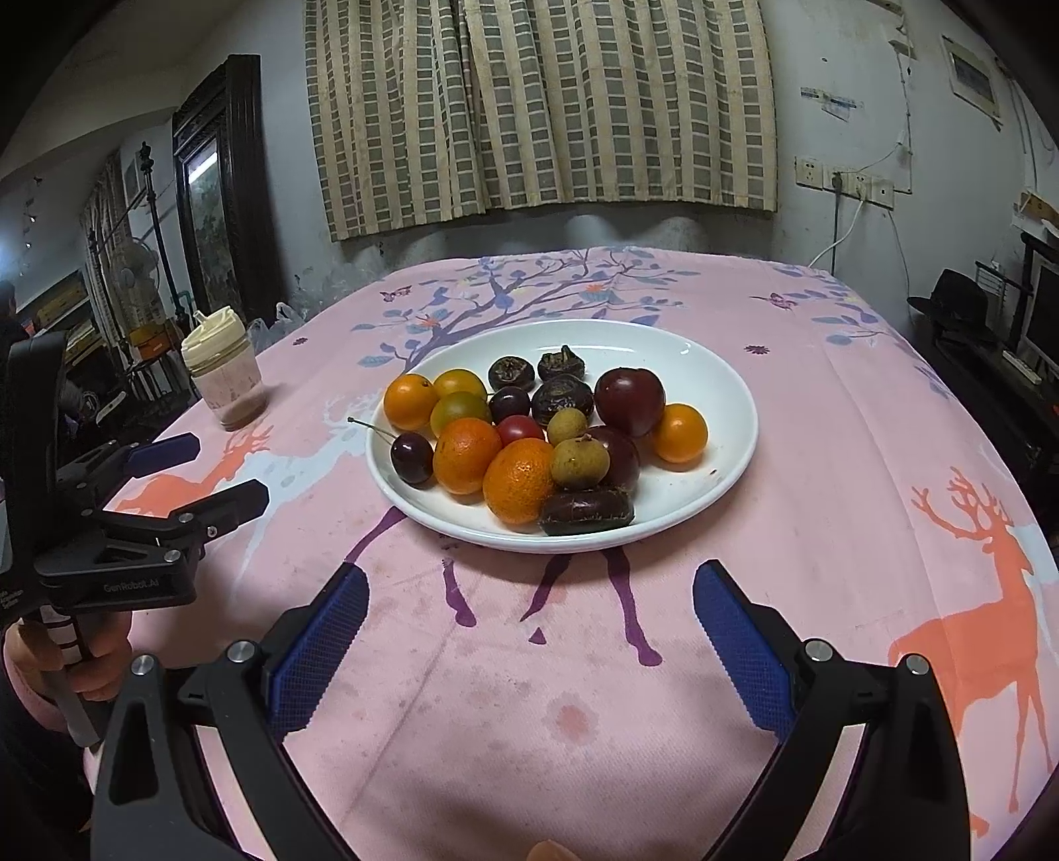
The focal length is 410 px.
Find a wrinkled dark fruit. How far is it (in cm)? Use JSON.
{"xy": [601, 509], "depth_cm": 16.6}
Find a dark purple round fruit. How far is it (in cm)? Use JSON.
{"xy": [630, 396], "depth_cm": 20.7}
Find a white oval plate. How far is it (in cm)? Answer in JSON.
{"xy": [696, 378], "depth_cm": 28.7}
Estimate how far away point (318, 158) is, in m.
1.006
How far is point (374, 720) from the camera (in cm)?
13.6
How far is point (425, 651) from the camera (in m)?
0.164
